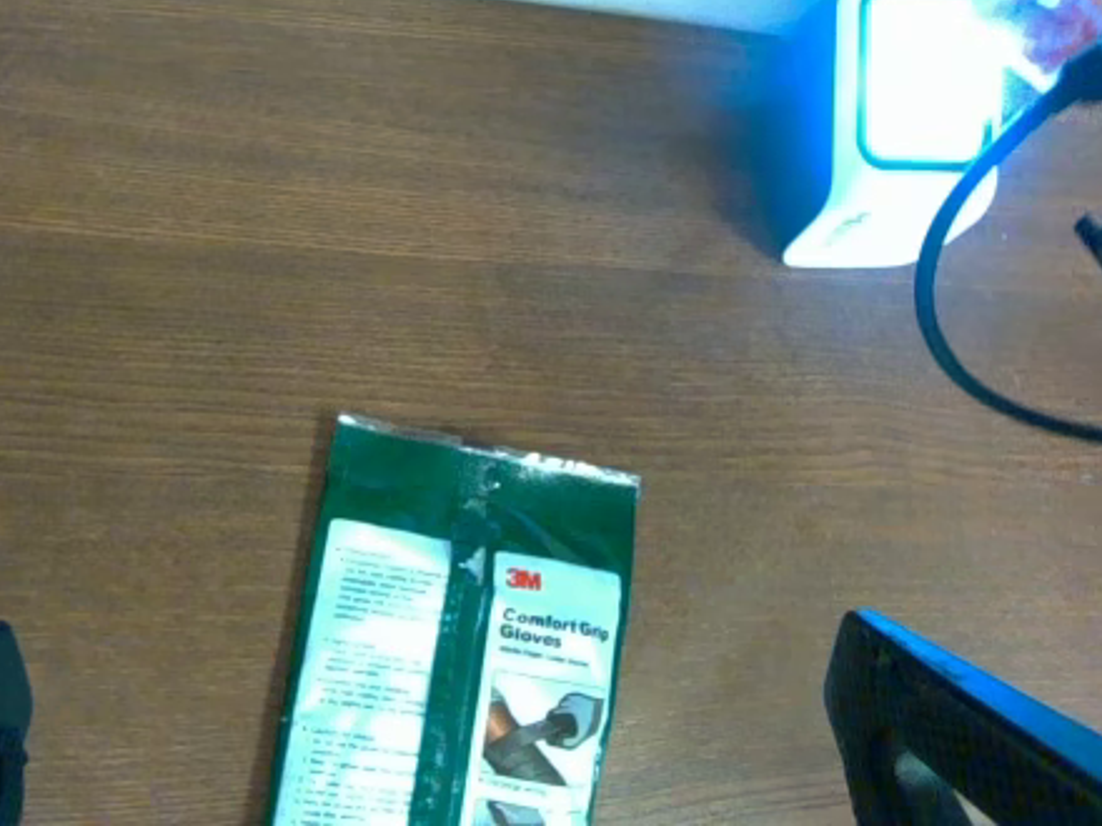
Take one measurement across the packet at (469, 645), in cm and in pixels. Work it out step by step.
Real size ≈ 13.4 cm
Edges: (300, 618), (614, 669)
Apparent size = sqrt((614 - 300)^2 + (669 - 618)^2) = 318 px
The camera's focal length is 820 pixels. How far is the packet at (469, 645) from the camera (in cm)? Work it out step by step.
Depth = focal length * real size / apparent size = 820 * 13.4 / 318 = 34.6 cm
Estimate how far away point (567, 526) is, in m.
0.358
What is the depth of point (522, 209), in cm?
39.8
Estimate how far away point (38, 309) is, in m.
0.340
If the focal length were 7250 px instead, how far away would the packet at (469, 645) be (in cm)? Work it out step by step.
Depth = focal length * real size / apparent size = 7250 * 13.4 / 318 = 305.5 cm
